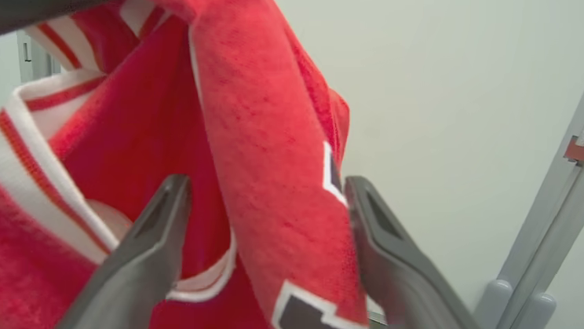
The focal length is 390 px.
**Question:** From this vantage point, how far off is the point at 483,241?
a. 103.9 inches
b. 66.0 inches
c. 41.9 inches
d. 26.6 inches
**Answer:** d.

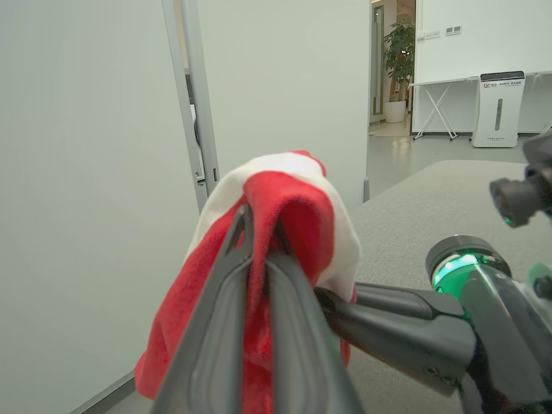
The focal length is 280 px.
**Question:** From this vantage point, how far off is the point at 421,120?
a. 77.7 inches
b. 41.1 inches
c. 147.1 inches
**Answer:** c.

